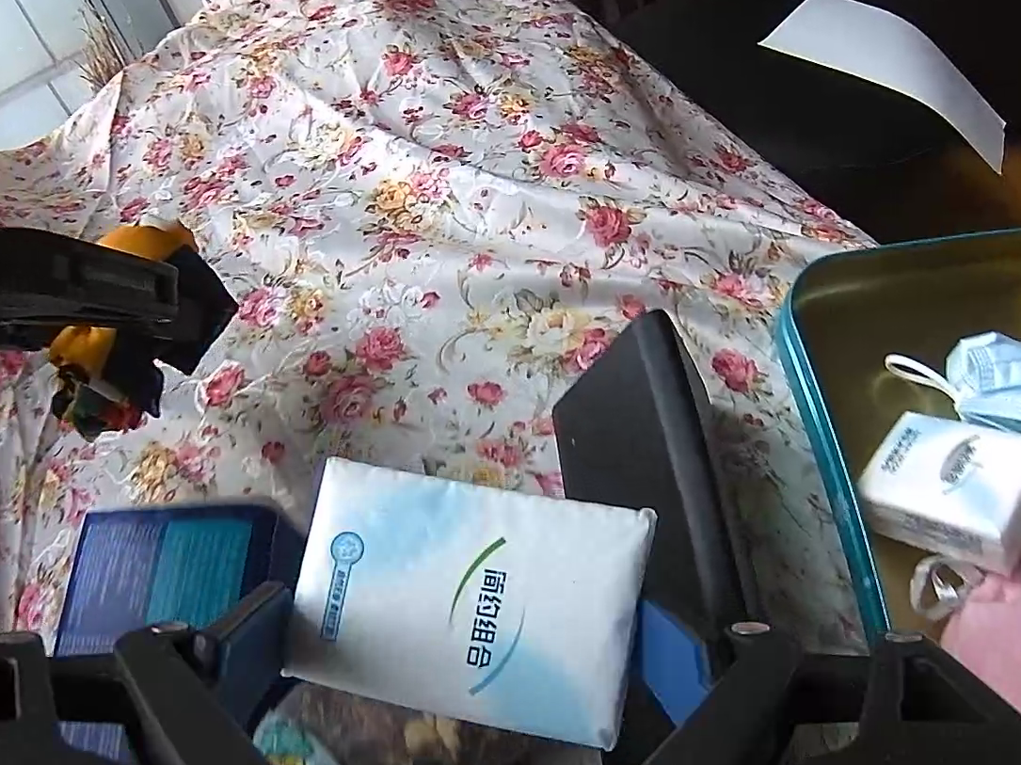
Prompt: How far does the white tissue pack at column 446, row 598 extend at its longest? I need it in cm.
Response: 6.3 cm.

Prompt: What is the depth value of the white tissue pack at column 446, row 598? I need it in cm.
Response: 12.6 cm.

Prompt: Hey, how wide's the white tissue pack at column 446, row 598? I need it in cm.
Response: 4.3 cm.

